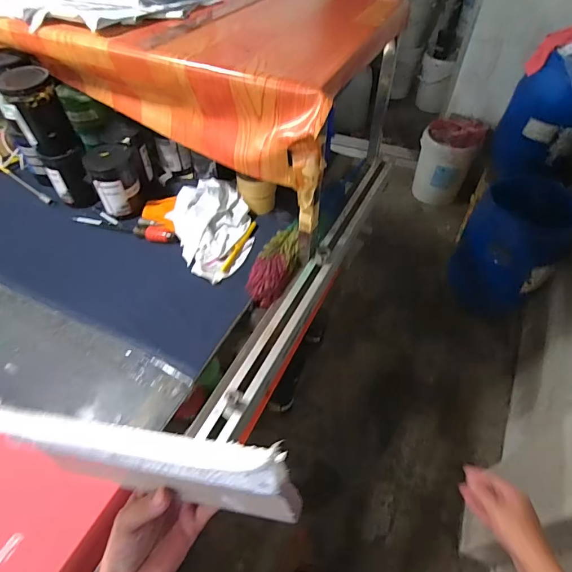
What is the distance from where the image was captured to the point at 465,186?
205.9 cm

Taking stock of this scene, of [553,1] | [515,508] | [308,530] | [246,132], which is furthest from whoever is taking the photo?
[553,1]

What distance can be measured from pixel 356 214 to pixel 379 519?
3.254ft

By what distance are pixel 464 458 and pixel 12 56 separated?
5.857ft

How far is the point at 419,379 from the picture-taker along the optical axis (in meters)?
1.58

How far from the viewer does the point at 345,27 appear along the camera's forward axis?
81.9cm

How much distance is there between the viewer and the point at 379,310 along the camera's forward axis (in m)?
1.79

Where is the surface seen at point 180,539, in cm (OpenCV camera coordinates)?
(-10.1, 24.3, 37.4)

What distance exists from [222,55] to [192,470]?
0.69 meters

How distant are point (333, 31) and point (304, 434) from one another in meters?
1.27

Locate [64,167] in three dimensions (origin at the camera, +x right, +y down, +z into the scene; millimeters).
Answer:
(-567, -304, 998)

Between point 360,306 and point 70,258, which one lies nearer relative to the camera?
point 70,258

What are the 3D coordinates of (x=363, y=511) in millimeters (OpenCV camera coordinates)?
(255, 747, 1290)

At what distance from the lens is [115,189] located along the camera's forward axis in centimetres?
96.2

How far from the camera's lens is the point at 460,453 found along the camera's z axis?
1.39 m

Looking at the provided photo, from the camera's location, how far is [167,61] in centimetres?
69.3

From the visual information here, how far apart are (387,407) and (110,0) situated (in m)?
1.49

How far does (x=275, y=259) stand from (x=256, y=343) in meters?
0.21

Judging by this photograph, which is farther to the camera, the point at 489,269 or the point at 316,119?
the point at 489,269

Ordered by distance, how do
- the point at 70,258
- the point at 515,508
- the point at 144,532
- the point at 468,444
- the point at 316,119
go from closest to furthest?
the point at 144,532 → the point at 515,508 → the point at 316,119 → the point at 70,258 → the point at 468,444

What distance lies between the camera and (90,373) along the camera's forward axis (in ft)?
2.49

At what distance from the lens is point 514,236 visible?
4.710 feet

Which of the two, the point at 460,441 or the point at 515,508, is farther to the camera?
the point at 460,441
